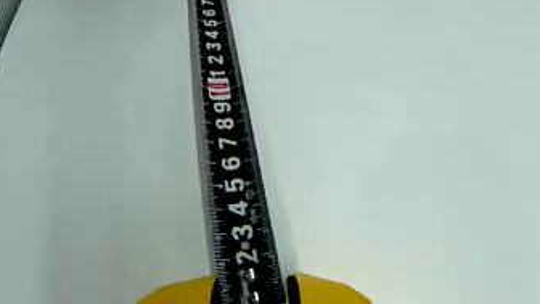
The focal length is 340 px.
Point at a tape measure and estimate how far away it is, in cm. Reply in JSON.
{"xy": [249, 279], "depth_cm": 11.0}
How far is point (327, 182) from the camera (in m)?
0.144
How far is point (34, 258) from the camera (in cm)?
13.4
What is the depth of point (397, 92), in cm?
16.3
